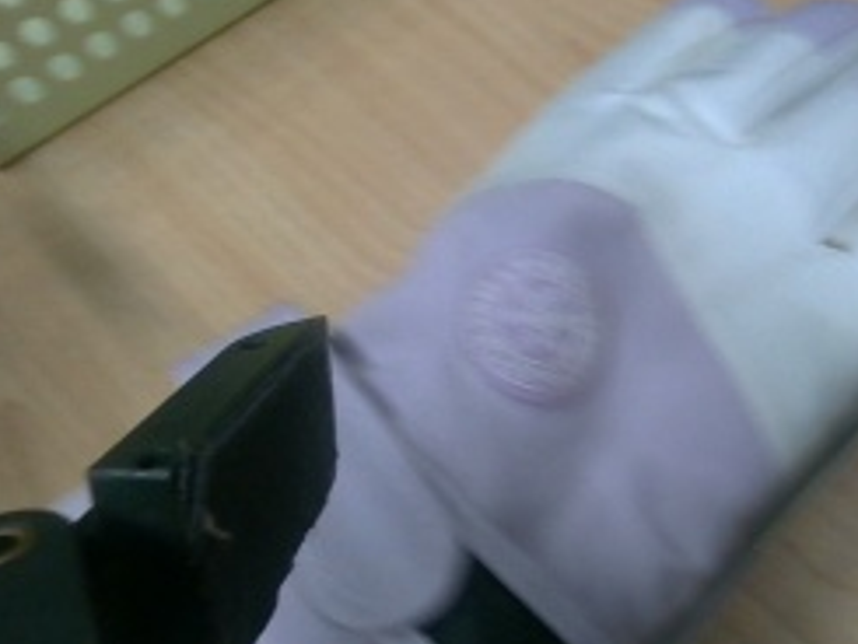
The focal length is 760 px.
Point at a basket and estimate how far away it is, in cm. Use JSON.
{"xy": [15, 12], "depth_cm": 24.7}
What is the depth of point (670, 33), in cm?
19.5
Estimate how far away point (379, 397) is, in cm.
14.7
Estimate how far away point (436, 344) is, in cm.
14.7
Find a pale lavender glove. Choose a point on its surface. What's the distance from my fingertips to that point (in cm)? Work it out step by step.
Where the fingertips would meet: at (601, 390), depth ~ 11.2 cm
Pale lavender glove: at (632, 344), depth ~ 14.6 cm
Forward = object depth - fingertip depth = 14.6 - 11.2 = 3.4 cm
Right of the fingertips ~ 0.9 cm
Down from the fingertips ~ -0.6 cm
Total distance = sqrt(forward**2 + right**2 + down**2) = sqrt(3.4**2 + 0.9**2 + (-0.6)**2) = 3.6 cm
